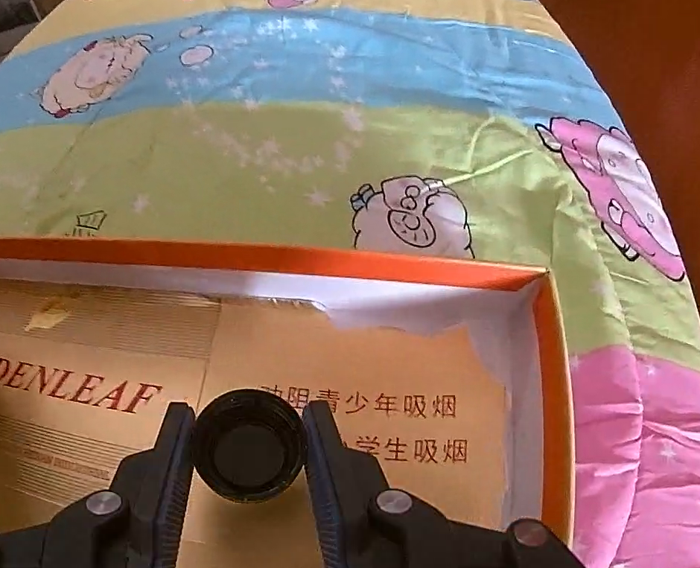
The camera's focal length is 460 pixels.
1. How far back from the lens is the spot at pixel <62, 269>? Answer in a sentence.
The spot at pixel <62, 269> lies at roughly 15.4cm from the camera.
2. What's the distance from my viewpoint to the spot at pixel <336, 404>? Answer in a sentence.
The z-distance from the camera to the spot at pixel <336, 404> is 14.5cm.
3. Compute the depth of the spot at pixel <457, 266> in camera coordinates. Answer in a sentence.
The estimated depth of the spot at pixel <457, 266> from the camera is 14.1cm.
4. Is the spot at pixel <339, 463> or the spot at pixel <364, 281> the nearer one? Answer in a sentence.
Measured from the camera, the closer of the spot at pixel <339, 463> and the spot at pixel <364, 281> is the spot at pixel <339, 463>.
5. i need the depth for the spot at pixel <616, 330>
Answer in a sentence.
The distance between the lens and the spot at pixel <616, 330> is 16.0cm.
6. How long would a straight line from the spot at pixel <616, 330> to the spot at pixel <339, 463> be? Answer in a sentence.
Going straight from the spot at pixel <616, 330> to the spot at pixel <339, 463> covers 13.2cm.
